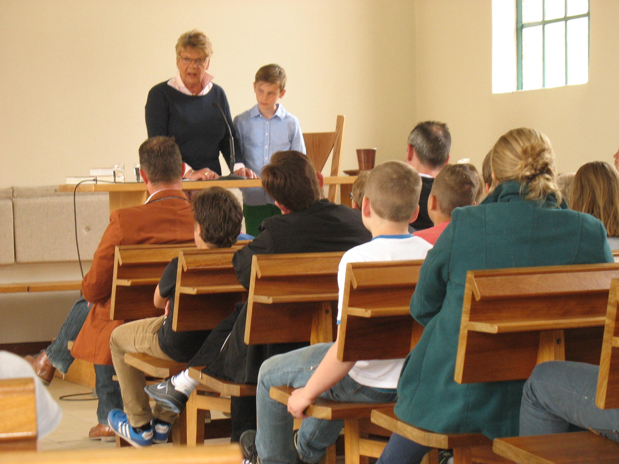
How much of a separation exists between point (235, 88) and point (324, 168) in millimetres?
1131

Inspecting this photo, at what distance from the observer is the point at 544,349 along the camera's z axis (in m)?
3.38

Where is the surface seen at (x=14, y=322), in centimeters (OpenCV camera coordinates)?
(-210, 65, 1039)

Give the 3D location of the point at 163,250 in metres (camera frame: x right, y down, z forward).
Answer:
(-0.55, 0.07, 5.50)

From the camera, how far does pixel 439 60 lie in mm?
13364

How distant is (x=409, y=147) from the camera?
21.2ft

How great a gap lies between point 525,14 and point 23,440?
35.9ft

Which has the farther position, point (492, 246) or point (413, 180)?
point (413, 180)

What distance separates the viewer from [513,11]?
12.1m

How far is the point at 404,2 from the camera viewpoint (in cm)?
1381

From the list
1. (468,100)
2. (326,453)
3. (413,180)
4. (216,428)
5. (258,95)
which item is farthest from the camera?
(468,100)

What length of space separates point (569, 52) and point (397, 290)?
307 inches

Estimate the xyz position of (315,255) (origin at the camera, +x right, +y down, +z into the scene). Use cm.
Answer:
(2, 7, 430)

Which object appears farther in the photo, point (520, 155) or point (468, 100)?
point (468, 100)

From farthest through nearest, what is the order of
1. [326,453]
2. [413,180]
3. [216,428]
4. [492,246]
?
1. [216,428]
2. [326,453]
3. [413,180]
4. [492,246]

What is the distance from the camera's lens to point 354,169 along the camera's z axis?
10.6 metres

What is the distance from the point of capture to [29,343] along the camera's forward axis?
10457 millimetres

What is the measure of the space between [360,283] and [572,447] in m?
0.86

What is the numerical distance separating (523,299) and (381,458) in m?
0.93

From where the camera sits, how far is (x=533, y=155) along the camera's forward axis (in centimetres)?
353

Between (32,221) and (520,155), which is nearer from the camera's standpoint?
(520,155)

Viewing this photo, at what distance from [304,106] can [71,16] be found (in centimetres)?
254

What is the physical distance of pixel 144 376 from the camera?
5.77 meters
